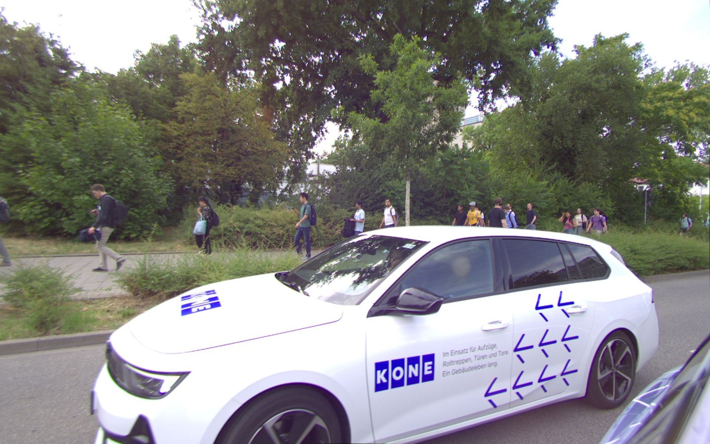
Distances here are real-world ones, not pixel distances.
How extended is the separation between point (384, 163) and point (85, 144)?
997 cm

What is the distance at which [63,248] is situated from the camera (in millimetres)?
10136

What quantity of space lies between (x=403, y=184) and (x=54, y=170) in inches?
467

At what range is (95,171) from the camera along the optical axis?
39.2ft

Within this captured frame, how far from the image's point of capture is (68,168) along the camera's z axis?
434 inches

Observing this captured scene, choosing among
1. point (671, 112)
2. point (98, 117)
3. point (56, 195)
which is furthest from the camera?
point (671, 112)

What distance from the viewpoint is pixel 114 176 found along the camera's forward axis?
41.2 ft

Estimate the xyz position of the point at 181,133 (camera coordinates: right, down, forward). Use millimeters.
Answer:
(-9325, -4482, 20261)

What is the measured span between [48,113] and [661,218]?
105 ft

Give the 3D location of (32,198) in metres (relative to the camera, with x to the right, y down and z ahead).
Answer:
(-10.71, -0.62, 12.37)

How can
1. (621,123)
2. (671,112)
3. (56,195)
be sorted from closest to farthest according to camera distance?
(56,195) → (671,112) → (621,123)

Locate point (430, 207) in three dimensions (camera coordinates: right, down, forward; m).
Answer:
(3.29, -0.42, 15.09)

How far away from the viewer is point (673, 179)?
81.3 ft

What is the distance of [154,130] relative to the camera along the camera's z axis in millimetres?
18790

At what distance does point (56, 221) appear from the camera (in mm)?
12232

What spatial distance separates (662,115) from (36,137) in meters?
29.9

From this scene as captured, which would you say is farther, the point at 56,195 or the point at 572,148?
the point at 572,148

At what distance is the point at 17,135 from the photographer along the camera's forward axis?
13.4 meters

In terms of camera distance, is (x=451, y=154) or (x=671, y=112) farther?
(x=671, y=112)

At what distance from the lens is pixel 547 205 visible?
59.8 feet

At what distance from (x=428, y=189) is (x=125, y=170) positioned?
10903 mm

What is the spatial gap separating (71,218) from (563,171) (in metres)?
23.4
